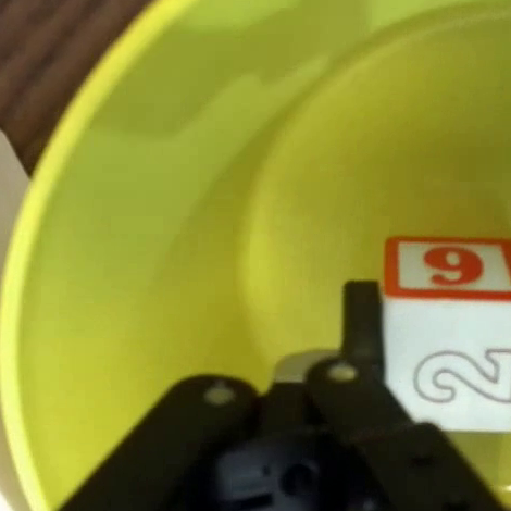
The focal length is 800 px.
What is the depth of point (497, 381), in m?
0.16
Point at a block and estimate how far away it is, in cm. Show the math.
Pixel: (460, 293)
Opposite edges: (456, 431), (461, 238)
Size in the image = √((461 - 456)² + (431 - 238)²) = 193 px
True size ≈ 4.1 cm
Depth = focal length × true size / size in the image = 800 × 4.1 / 193 = 17.0 cm
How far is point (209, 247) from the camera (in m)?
0.17
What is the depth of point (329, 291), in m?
0.18
